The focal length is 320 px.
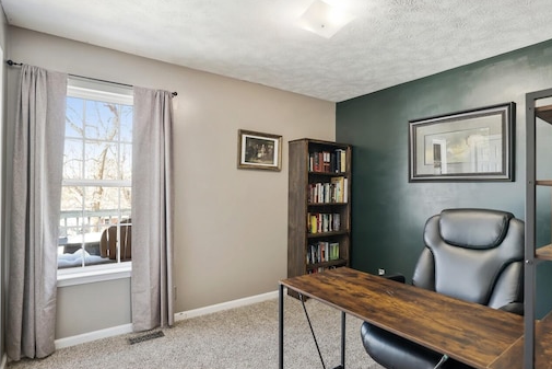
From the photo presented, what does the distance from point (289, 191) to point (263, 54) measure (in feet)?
5.20

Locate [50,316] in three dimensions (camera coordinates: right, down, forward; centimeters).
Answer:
(-165, 98, 244)

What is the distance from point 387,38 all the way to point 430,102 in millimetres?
1043

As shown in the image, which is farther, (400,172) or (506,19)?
(400,172)

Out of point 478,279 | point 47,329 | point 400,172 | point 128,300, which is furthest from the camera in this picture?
point 400,172

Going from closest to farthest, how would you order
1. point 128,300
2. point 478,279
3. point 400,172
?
1. point 478,279
2. point 128,300
3. point 400,172

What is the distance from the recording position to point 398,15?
214 cm

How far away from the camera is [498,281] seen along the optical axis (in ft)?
5.73

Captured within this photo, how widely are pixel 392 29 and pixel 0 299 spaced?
126 inches

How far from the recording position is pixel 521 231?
5.85ft

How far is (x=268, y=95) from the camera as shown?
3.69m

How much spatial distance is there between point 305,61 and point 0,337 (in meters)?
3.03

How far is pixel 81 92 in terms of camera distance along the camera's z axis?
278 centimetres

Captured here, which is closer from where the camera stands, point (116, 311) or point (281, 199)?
point (116, 311)

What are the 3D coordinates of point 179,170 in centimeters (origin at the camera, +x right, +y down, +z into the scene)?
(-90, -13, 310)

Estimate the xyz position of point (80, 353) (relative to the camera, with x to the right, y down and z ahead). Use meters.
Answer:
(-1.46, 1.27, 2.47)

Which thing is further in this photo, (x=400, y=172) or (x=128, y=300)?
(x=400, y=172)

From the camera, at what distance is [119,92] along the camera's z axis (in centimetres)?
286

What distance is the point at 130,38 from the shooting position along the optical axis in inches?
103

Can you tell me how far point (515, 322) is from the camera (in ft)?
4.07

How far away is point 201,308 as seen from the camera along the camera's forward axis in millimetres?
3197

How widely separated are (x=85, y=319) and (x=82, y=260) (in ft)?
1.58

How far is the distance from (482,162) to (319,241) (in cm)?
199
